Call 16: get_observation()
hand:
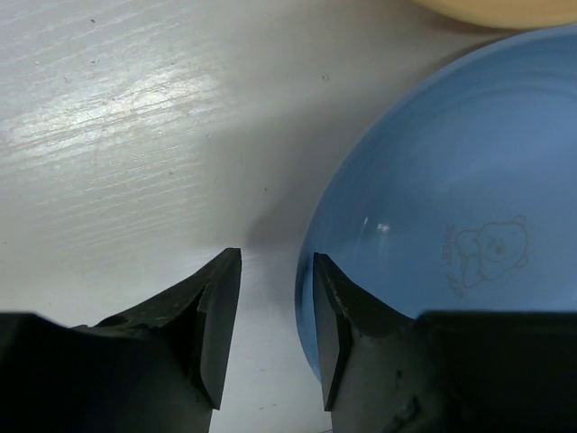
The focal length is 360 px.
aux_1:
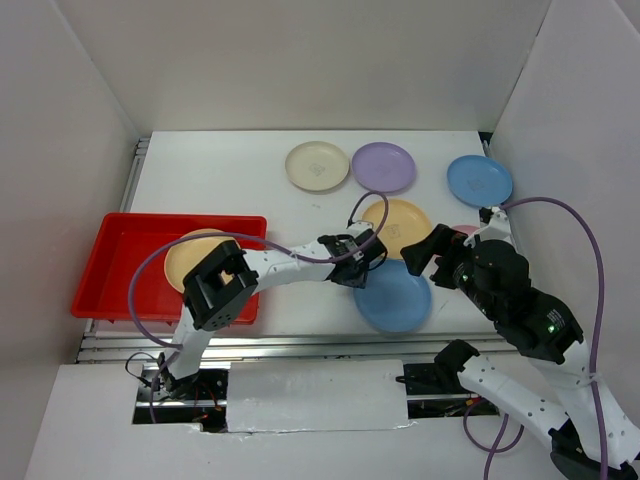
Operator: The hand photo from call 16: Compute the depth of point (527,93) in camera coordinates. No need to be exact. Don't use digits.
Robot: One hundred forty-four millimetres.
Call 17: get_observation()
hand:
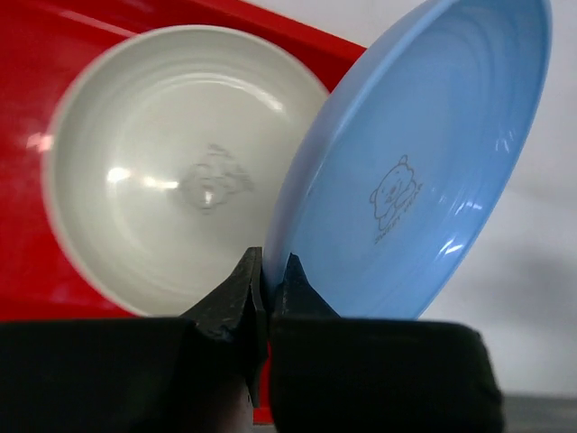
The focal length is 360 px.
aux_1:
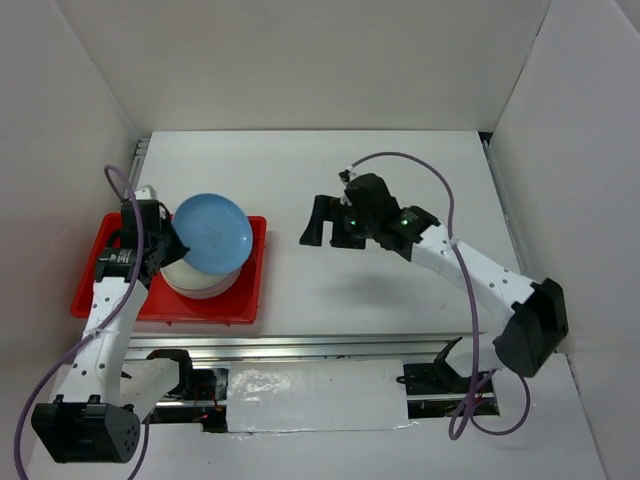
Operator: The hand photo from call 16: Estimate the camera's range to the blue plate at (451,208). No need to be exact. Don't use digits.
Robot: One hundred sixty-three millimetres.
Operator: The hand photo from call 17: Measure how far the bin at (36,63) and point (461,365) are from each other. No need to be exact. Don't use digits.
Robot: Three hundred forty millimetres.
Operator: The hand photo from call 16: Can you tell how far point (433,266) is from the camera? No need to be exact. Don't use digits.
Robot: One hundred seventy-five millimetres.
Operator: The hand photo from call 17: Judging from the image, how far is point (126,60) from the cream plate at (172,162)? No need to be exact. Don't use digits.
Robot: Seventy millimetres.
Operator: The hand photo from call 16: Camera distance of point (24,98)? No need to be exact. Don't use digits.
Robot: One hundred thirty-three millimetres.
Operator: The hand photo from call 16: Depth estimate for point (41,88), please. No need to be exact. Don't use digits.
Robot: One hundred thirty-three millimetres.
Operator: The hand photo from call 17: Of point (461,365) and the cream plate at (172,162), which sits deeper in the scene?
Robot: The cream plate at (172,162).
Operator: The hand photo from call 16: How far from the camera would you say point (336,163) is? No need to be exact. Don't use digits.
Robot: One hundred fifty-four millimetres.
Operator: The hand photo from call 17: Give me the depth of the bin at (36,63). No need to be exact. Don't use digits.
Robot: Two hundred sixty-seven millimetres.
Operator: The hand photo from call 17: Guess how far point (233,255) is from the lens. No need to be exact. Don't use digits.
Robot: Two hundred sixty-seven millimetres.
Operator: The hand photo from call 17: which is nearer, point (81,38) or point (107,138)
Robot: Point (107,138).
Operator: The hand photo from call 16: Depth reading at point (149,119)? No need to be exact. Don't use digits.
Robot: One hundred forty millimetres.
